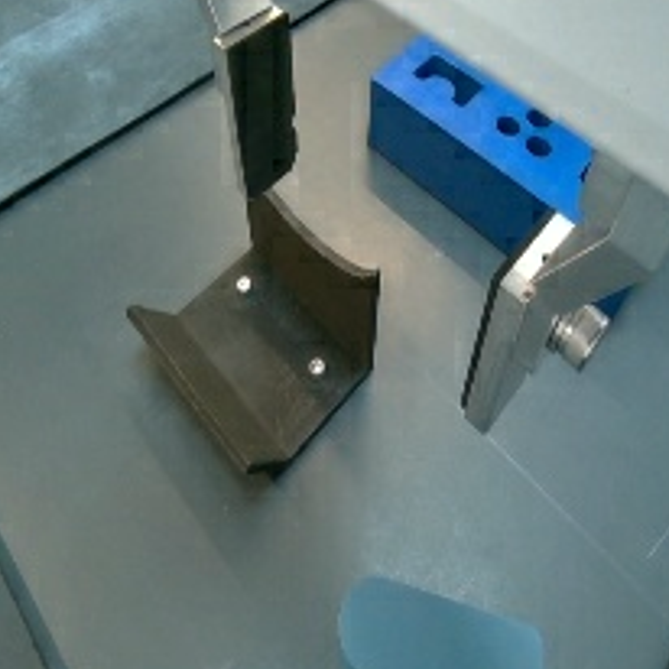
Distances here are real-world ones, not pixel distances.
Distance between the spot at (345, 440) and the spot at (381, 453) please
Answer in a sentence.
A string stretched from the spot at (345, 440) to the spot at (381, 453) would measure 2.4 cm.

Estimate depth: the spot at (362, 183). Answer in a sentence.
Measured from the camera, the spot at (362, 183) is 43.3 cm away.

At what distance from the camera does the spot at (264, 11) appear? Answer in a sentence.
The photo places the spot at (264, 11) at a depth of 13.7 cm.

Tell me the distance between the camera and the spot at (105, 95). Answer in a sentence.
In camera coordinates, the spot at (105, 95) has a depth of 45.2 cm.

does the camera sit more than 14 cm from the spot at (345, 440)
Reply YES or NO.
YES

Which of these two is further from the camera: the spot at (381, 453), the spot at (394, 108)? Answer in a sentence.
Of the pair the spot at (381, 453) and the spot at (394, 108), the one farther out is the spot at (394, 108).

